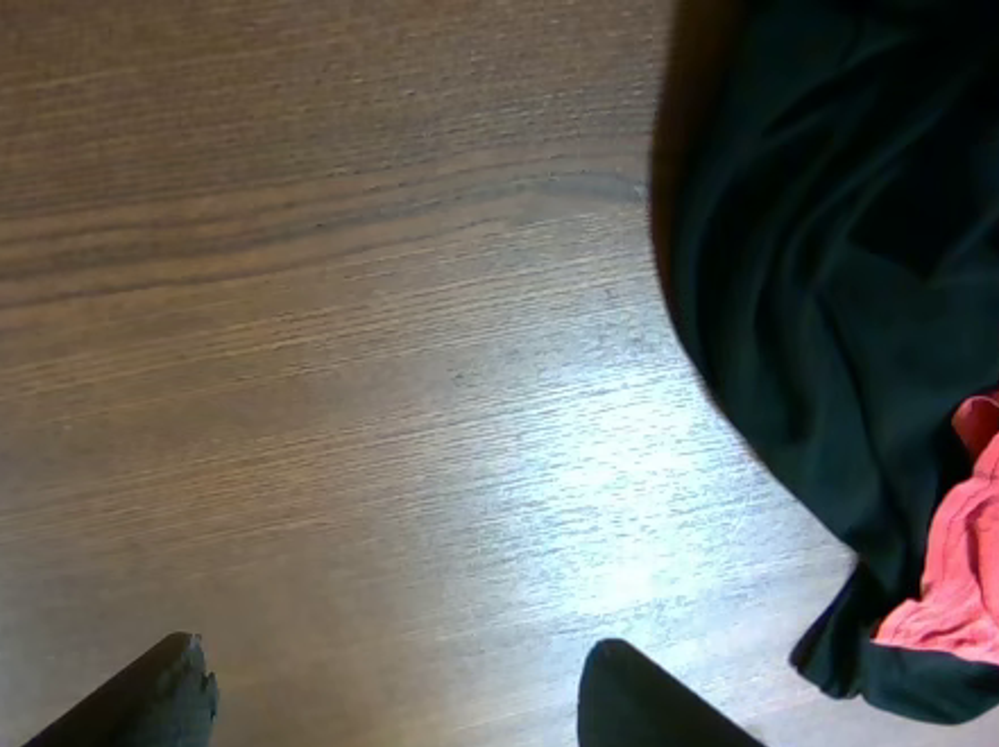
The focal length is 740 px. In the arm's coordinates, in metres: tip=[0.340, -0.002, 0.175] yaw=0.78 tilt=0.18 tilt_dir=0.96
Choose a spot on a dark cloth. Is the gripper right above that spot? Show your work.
Dark cloth: at (904, 109)
Spot straight below the gripper: (301, 307)
Offset right in the image ≈ 0.195 m
Offset up in the image ≈ 0.066 m
Image right, in the arm's axes = (cos(yaw), sin(yaw)) = (cos(0.78), sin(0.78)) = (0.711, 0.703)
Image up, in the arm's axes = (-sin(yaw), cos(yaw)) = (-0.703, 0.711)
Move = offset right × image right + offset up × image up = 0.195 × (0.711, 0.703) + 0.066 × (-0.703, 0.711) = (0.092, 0.184) m
New position = tip + move = (0.340, -0.002) + (0.092, 0.184) = (0.432, 0.182) m
Distance to move = √(0.092² + 0.184²) = 0.206 m
Lined up (within 0.02 m)? 0.206 ≥ 0.02, so no
